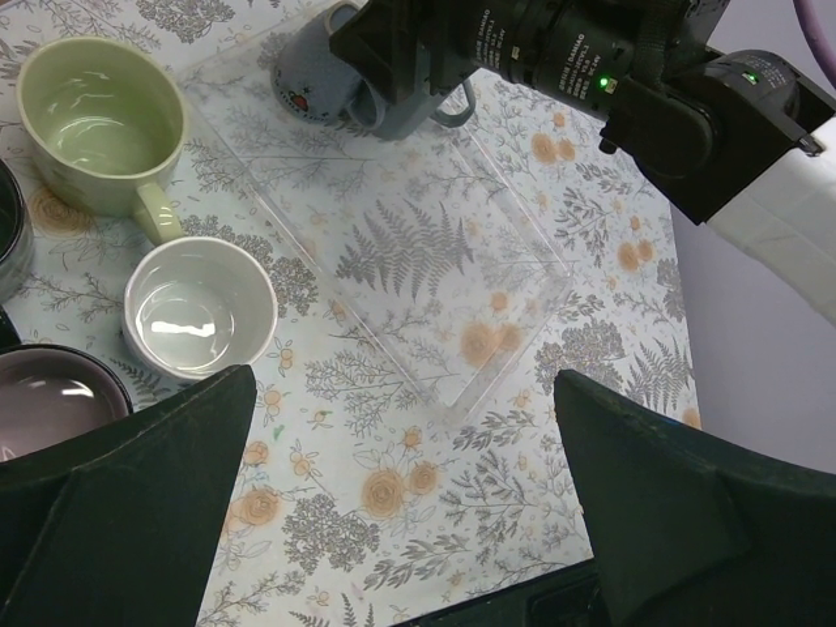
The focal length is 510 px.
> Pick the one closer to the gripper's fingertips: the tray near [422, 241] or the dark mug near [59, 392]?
The dark mug.
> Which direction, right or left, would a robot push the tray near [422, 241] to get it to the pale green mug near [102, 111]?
Left.
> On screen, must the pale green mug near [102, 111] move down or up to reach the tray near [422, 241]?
Down.
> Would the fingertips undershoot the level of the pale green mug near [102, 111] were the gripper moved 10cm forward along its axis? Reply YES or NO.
YES.
